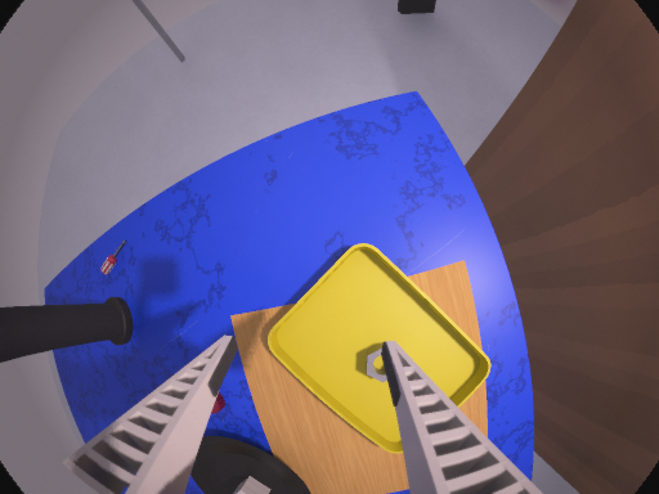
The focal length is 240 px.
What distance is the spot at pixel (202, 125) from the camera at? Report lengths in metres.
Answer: It's about 1.534 metres away.
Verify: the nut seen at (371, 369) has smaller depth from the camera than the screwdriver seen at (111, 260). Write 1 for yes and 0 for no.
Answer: 1
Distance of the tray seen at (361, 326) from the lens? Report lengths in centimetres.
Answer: I'd estimate 27.4 centimetres.
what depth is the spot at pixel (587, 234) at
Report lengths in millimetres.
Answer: Looks like 313 millimetres.
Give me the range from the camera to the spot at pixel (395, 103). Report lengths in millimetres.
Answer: It's roughly 319 millimetres from the lens.
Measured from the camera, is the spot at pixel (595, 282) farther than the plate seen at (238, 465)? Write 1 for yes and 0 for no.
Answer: 1
